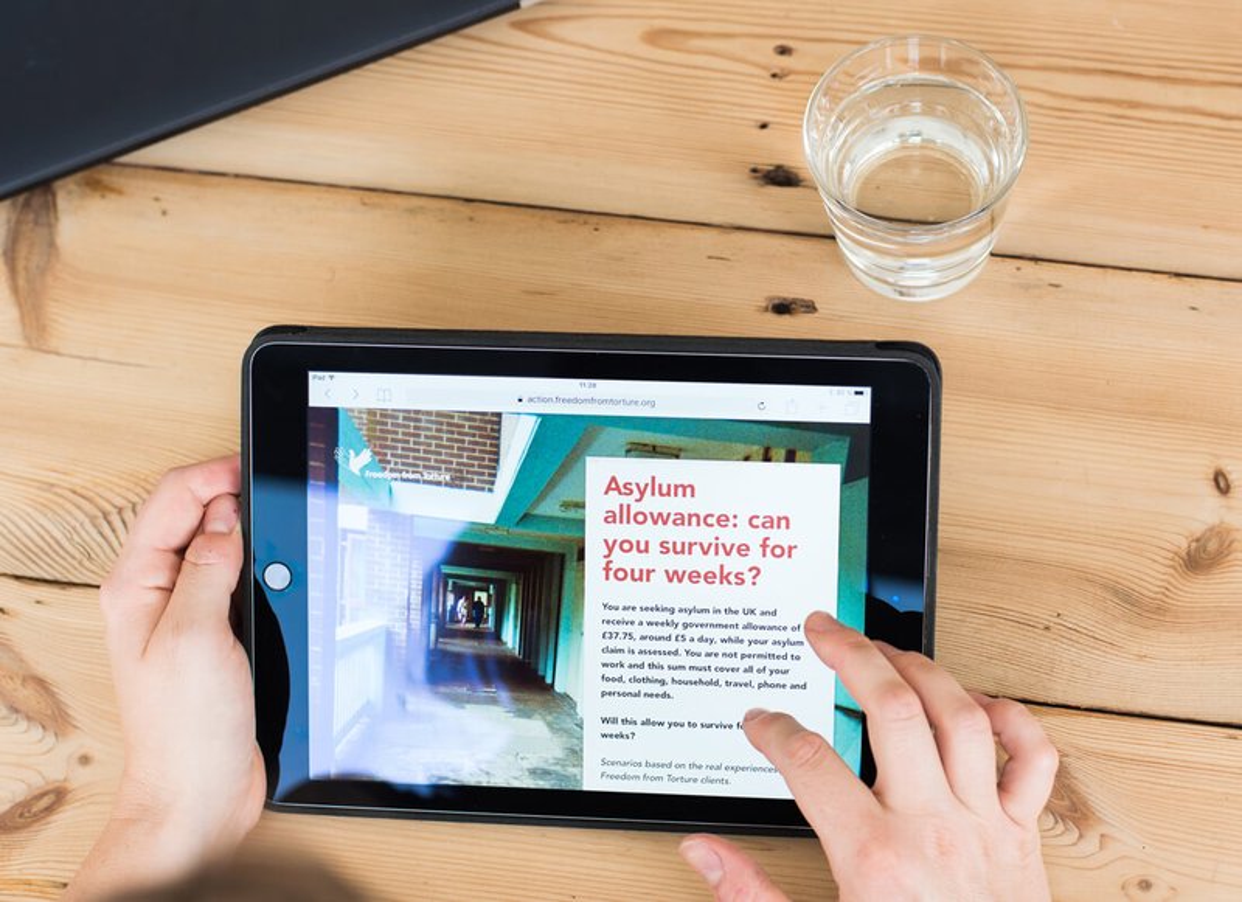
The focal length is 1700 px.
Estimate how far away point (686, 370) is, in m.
0.577
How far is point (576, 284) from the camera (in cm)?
63.2
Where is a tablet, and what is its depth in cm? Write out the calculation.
Location: (573, 564)
Edges: (247, 606), (932, 522)
Span in pixels = sqrt((932 - 247)^2 + (606 - 522)^2) = 690 px
Real span: about 23.7 cm
Distance from the camera = focal length * real span / span in pixels = 1700 * 23.7 / 690 = 58.4 cm
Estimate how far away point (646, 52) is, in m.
0.634
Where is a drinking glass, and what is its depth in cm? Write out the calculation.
Location: (915, 162)
Edges: (915, 34), (915, 298)
Span in pixels = 298 - 34 = 264 px
Real span: about 9.5 cm
Distance from the camera = focal length * real span / span in pixels = 1700 * 9.5 / 264 = 61.2 cm
